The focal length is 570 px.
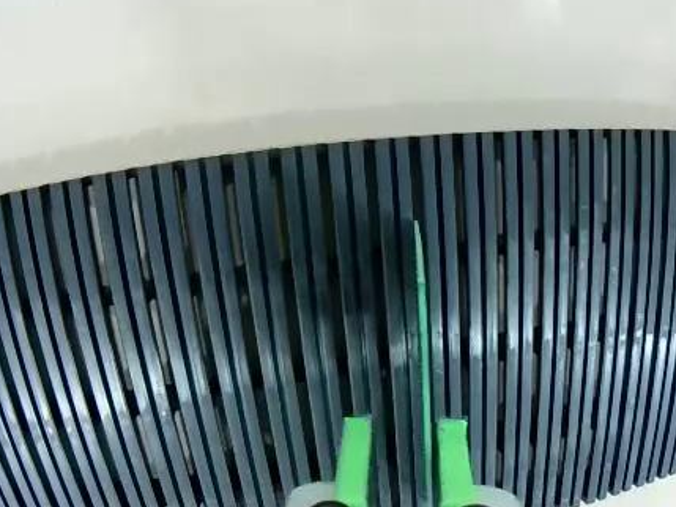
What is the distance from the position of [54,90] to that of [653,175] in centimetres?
24.2

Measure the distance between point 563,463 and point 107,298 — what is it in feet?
0.68

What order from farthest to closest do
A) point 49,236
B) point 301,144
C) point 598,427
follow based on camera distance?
point 598,427 > point 301,144 > point 49,236

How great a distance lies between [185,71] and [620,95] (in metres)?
0.18

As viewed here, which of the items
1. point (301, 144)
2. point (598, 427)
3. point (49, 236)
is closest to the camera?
point (49, 236)

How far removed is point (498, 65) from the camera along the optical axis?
0.702 feet

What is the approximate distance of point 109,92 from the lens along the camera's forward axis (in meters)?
0.19

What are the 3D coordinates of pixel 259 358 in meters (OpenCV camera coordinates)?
(-0.029, 0.038, 0.204)

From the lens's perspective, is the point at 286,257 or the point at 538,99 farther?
the point at 538,99

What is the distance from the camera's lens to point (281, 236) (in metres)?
0.20

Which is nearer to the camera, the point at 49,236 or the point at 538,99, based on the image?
the point at 49,236

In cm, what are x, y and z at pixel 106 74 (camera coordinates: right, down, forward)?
(-8.6, -6.7, 19.1)

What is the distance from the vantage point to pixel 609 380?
0.744 feet

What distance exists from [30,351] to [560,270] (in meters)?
0.21

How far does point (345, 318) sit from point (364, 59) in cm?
9.8

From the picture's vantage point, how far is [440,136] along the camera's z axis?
195mm

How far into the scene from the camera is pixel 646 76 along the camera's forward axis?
225 mm

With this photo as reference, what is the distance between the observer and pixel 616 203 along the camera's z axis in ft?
0.69

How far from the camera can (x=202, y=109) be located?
0.20m

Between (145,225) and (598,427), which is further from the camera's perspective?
(598,427)

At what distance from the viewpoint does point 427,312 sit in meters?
0.20

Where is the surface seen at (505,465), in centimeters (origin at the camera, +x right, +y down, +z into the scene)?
(7.2, 9.2, 22.6)

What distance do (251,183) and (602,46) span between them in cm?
16.2
